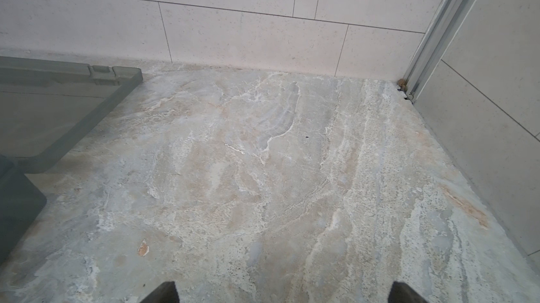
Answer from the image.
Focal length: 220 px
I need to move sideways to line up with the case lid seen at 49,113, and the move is 0.27 m left.
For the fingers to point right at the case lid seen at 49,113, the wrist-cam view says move up.
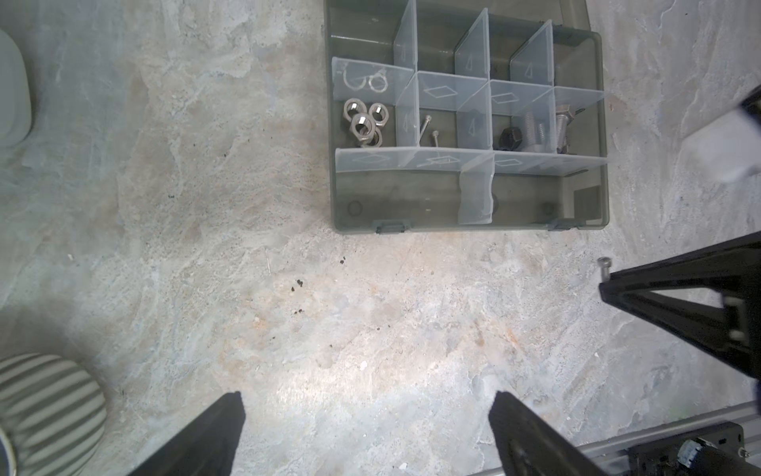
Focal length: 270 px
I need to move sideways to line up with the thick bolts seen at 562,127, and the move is 0.22 m right.
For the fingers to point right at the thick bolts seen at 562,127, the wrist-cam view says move up.
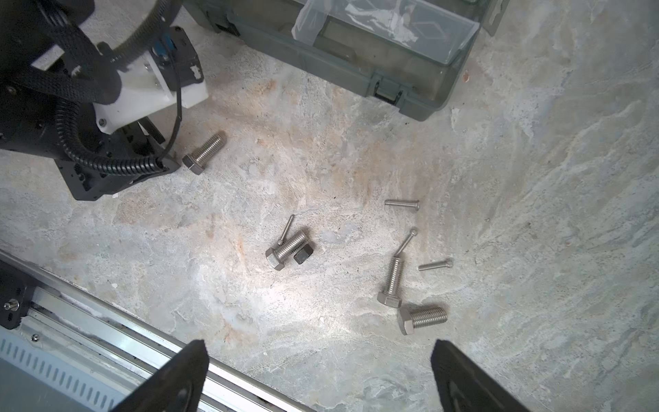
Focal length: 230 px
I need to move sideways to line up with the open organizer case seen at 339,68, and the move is 0.02 m right.
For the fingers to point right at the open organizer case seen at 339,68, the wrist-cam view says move up.
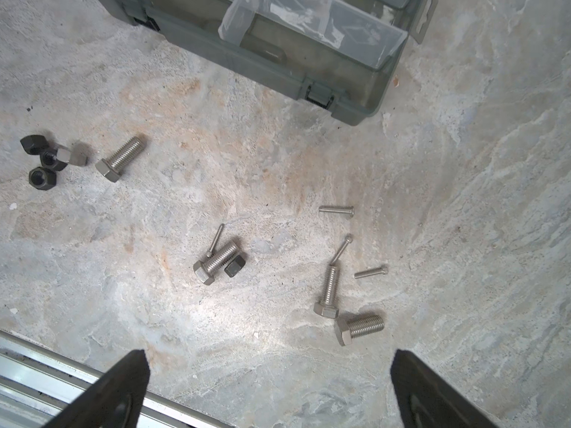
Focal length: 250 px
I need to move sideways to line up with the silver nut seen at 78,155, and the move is 0.20 m left.
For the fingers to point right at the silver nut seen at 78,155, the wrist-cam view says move up.
